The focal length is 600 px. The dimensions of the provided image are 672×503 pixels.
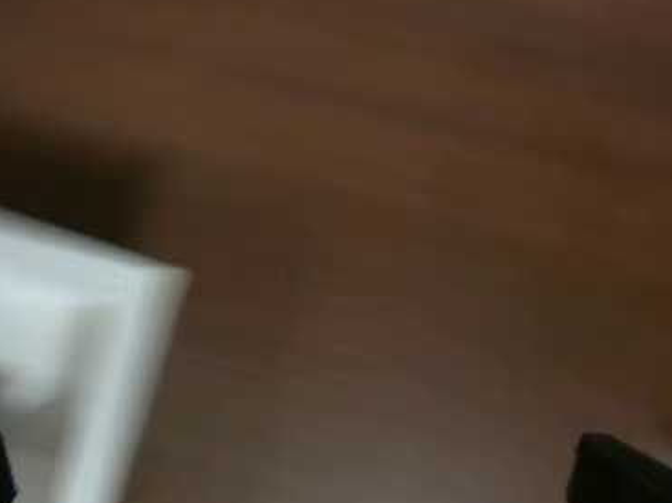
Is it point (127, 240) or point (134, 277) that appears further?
point (127, 240)

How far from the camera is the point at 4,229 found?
21.5 cm

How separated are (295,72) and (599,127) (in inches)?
5.60

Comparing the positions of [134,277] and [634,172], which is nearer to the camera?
[134,277]

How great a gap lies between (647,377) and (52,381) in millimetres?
273

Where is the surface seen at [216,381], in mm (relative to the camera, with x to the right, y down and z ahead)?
(-55, 60, 271)

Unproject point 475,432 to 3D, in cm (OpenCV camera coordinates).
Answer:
(6.3, 8.3, 27.9)

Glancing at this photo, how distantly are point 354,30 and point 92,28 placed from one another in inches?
4.81

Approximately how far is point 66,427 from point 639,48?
1.032ft

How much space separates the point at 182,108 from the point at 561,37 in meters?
0.178

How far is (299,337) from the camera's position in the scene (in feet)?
0.897

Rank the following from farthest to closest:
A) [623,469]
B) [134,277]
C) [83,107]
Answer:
[83,107] > [134,277] > [623,469]

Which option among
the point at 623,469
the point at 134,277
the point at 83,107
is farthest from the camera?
the point at 83,107

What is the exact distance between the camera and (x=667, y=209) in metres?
0.286

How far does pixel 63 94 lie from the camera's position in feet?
0.870

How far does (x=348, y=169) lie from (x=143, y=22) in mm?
118

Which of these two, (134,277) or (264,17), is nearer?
(134,277)

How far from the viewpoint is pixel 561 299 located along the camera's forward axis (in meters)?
0.282

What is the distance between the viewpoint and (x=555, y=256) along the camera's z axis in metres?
0.282

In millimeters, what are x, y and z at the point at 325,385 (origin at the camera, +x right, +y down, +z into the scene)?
(-6, 61, 274)

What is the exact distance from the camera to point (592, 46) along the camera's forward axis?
0.283 metres

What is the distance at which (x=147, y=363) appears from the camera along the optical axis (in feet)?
0.880

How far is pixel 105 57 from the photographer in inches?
10.50
